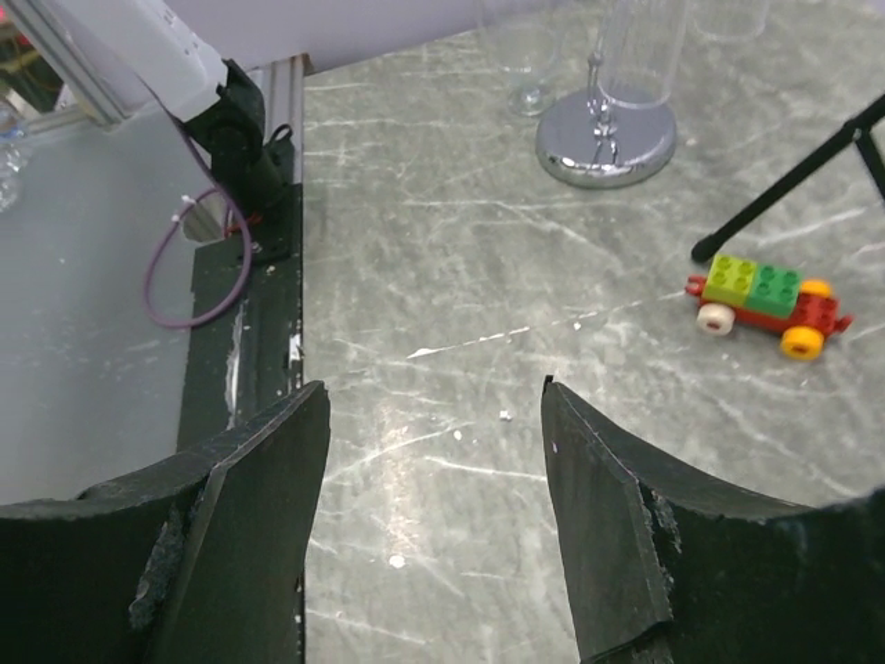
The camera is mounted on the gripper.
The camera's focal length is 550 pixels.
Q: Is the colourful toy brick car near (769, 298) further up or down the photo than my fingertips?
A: Up.
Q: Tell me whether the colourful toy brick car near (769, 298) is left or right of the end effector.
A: Right.
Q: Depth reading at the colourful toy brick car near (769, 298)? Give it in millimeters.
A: Approx. 408 mm.
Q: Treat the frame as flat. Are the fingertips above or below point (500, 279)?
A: Below.
